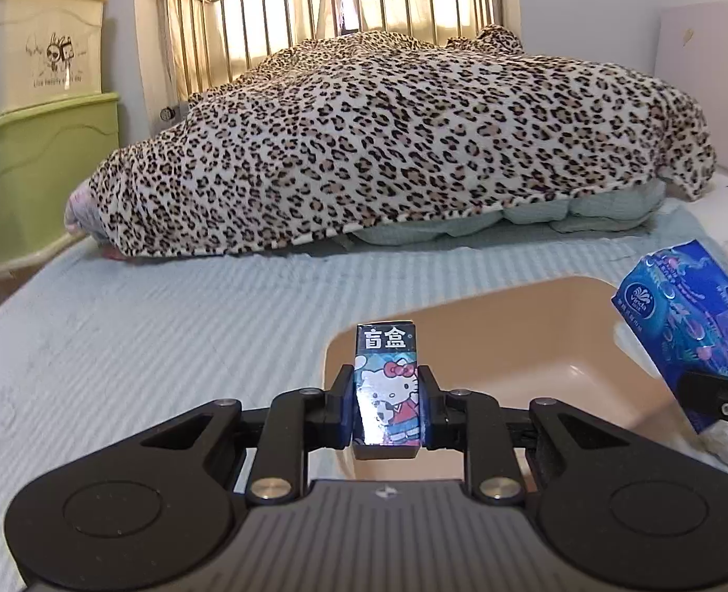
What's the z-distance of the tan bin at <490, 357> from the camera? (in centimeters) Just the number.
39.7

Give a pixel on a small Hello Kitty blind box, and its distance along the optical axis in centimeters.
<385, 384>, 13.2 cm

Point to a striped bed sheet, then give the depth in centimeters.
<150, 347>, 53.1 cm

